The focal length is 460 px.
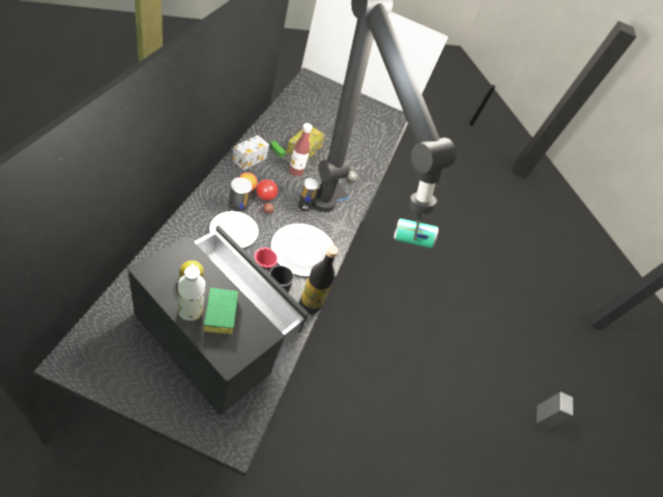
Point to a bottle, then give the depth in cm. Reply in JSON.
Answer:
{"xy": [191, 295], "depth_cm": 104.9}

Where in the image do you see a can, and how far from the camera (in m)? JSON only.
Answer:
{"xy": [239, 195], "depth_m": 1.631}

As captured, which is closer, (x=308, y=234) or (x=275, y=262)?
(x=275, y=262)

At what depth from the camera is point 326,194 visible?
5.779 feet

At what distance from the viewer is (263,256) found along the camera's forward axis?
152.9 centimetres

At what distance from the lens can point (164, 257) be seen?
122.8 centimetres

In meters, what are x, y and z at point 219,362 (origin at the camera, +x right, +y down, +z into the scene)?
(-0.264, 0.269, 1.089)

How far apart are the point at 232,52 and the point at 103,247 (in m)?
0.93

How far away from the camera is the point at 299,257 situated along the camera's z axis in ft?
5.39

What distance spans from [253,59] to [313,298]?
1.27 m

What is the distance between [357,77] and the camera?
1.43 m

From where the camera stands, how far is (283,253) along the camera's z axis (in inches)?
64.17

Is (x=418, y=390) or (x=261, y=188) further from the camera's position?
(x=418, y=390)

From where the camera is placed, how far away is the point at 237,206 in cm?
167.5

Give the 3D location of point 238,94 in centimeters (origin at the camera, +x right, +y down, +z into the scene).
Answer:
(-42.9, -71.3, 214.5)

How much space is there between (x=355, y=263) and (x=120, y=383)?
1.75 metres

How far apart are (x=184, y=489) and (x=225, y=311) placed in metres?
1.13

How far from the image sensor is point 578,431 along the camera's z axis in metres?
2.48

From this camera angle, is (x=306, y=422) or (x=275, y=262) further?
(x=306, y=422)
